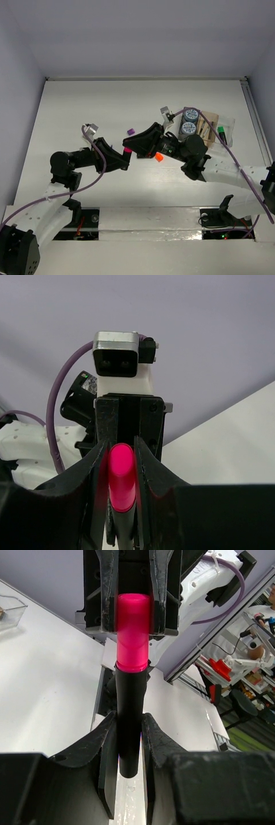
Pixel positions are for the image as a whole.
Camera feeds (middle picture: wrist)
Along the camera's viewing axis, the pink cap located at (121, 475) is 11 centimetres out.
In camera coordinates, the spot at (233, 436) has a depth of 55 centimetres.
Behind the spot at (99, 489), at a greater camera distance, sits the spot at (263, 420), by 45 centimetres.
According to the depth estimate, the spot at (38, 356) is 61 centimetres from the camera.
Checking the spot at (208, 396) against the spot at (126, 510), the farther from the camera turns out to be the spot at (208, 396).
